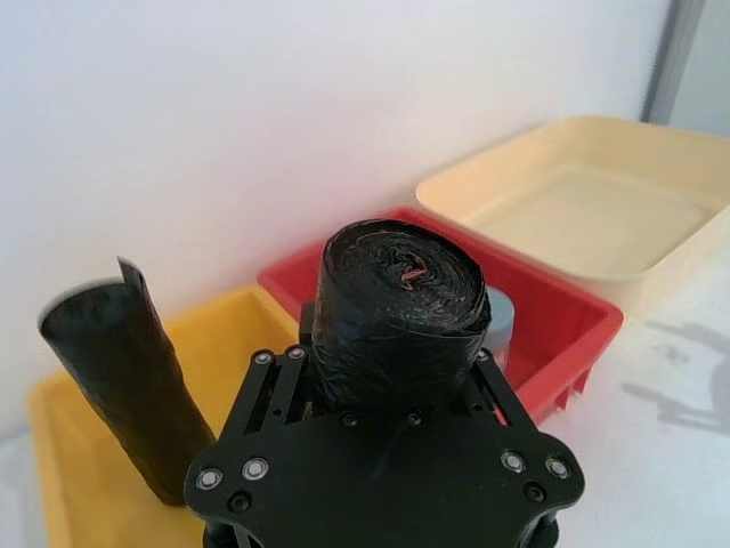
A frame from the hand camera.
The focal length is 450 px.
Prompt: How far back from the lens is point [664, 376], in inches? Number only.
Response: 14.2

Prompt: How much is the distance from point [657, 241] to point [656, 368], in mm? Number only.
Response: 201

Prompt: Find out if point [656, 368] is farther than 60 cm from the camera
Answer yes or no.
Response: No.

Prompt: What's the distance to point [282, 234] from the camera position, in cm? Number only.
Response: 45.9

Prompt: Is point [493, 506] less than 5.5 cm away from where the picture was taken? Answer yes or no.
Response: No.

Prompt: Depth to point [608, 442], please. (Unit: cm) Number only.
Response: 31.9

